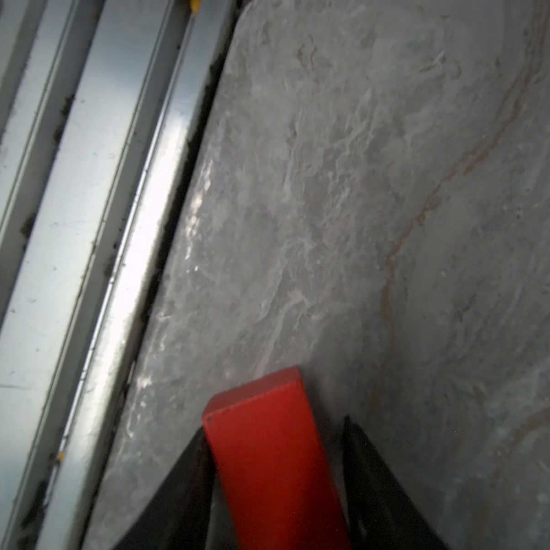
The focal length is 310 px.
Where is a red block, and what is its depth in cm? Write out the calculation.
Pixel: (261, 428)
Edges: (223, 488), (325, 456)
Apparent span = √((325 - 223)² + (488 - 456)²) = 107 px
True span ≈ 2.7 cm
Depth = focal length · true span / apparent span = 310 · 2.7 / 107 = 7.8 cm
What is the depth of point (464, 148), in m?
0.102
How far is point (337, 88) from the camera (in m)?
0.101
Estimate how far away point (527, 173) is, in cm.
10.2
